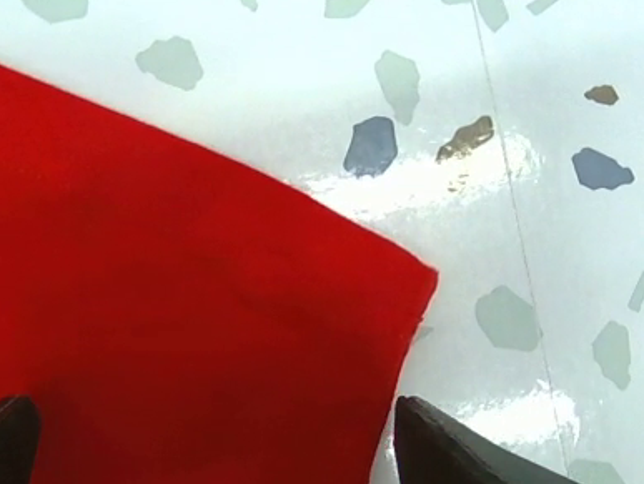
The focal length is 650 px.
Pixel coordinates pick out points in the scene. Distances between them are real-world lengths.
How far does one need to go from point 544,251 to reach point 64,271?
11.5 cm

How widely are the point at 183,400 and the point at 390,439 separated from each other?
0.171 ft

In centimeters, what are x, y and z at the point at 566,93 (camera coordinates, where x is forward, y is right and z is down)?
(16.5, 5.8, -3.5)

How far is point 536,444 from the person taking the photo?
16.5 centimetres

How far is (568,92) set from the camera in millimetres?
165

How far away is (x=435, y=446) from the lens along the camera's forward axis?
11.8cm

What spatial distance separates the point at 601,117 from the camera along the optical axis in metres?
0.167

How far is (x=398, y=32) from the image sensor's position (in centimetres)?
15.8

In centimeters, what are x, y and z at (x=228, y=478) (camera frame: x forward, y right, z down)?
(15.1, -2.2, 5.7)

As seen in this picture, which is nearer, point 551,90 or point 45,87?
point 45,87

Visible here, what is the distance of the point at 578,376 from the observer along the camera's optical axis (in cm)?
16.7

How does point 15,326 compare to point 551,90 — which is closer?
point 15,326

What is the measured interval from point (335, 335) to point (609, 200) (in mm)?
75

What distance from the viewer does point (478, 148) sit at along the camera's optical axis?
16.2 centimetres

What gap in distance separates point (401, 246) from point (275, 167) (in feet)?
0.117

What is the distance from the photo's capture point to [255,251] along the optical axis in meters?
0.151

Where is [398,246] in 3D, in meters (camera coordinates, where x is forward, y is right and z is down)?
(0.158, 0.018, 0.001)

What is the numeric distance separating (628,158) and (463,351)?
0.202 feet

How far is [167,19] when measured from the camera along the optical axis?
0.150 meters

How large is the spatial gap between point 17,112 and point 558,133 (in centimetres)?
12.7
